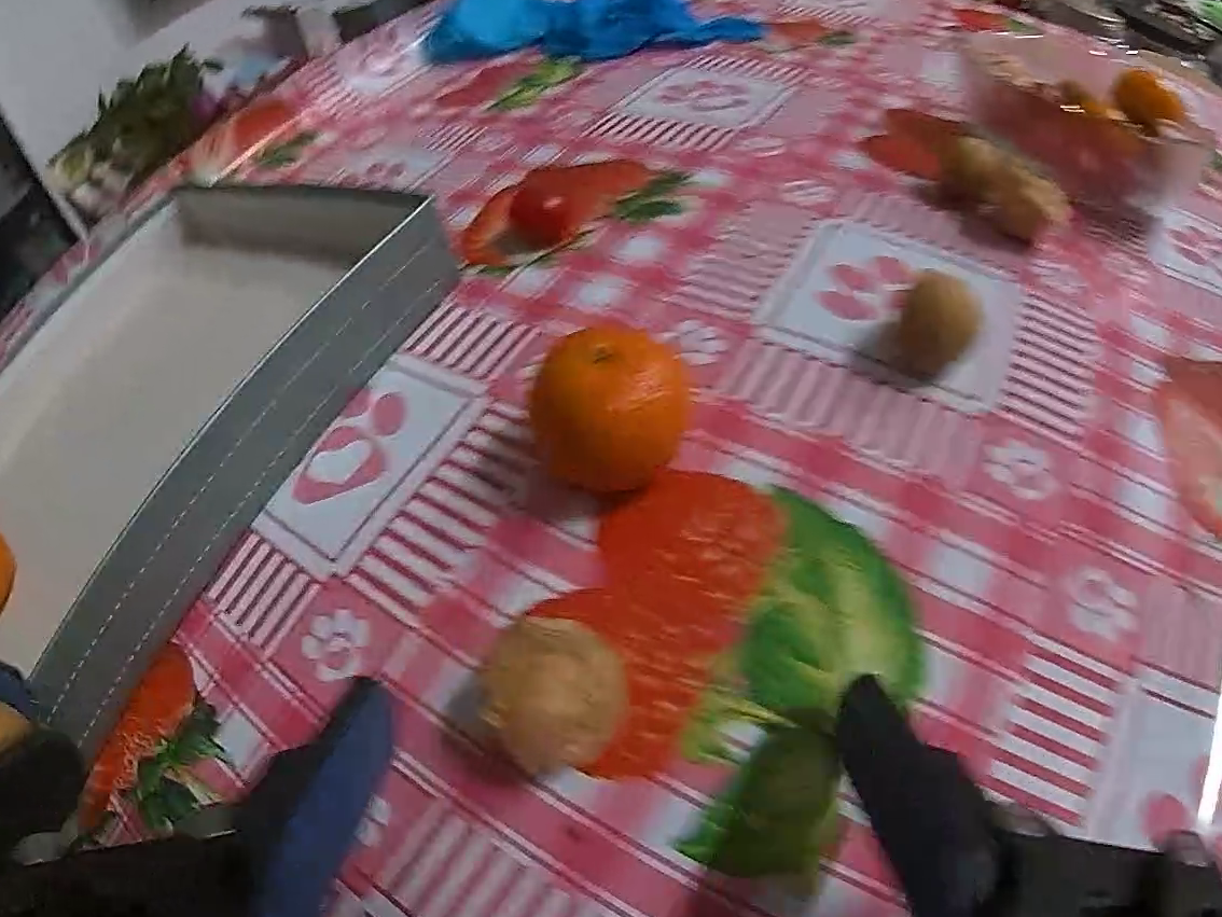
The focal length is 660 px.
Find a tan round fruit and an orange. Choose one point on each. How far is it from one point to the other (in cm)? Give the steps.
Tan round fruit: at (938, 327), depth ≈ 15.2 cm
Orange: at (608, 410), depth ≈ 13.9 cm
Difference in the image plane ≈ 8.9 cm
Depth difference = 15.2 − 13.9 = 1.3 cm
Distance = √(difference in the image plane² + depth difference²) = √(8.9² + 1.3²) = 9.0 cm
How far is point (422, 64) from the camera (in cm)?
37.2
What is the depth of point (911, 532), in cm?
14.2
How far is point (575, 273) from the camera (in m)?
0.211
